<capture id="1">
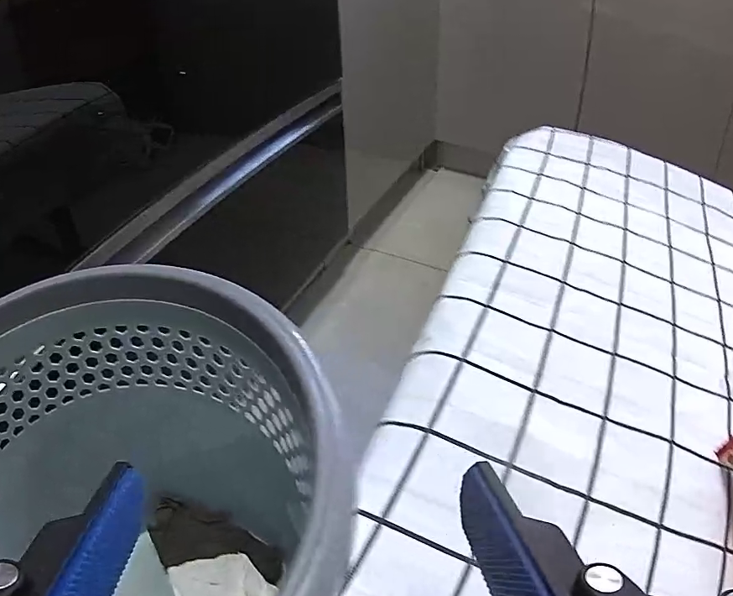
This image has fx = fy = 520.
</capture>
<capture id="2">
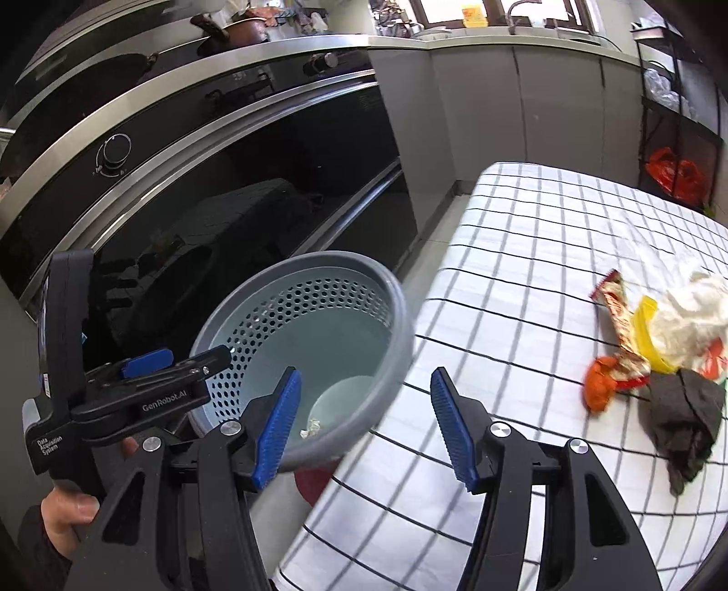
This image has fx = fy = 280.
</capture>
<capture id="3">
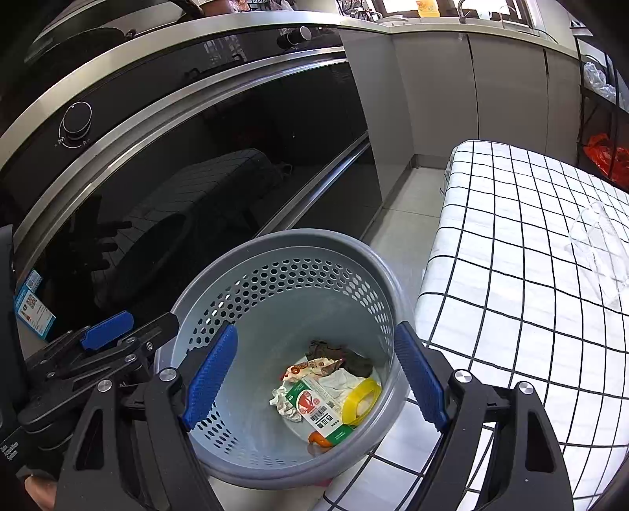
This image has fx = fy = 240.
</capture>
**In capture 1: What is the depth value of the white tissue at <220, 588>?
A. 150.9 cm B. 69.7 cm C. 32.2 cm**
C

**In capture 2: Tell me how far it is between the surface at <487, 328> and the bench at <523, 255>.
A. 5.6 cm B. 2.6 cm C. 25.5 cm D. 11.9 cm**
D

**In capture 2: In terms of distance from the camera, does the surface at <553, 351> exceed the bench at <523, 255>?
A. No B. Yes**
A

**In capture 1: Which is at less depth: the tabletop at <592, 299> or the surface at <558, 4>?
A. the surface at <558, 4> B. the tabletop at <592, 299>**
B

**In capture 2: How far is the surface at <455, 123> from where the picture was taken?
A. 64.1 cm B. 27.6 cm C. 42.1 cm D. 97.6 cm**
D

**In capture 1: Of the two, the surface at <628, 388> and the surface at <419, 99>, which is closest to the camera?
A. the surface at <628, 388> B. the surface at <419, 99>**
A

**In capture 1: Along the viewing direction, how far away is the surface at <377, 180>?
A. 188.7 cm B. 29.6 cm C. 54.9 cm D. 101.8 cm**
D

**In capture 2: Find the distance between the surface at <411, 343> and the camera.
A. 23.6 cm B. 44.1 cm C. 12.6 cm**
A

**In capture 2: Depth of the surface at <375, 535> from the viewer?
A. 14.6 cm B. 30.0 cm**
A

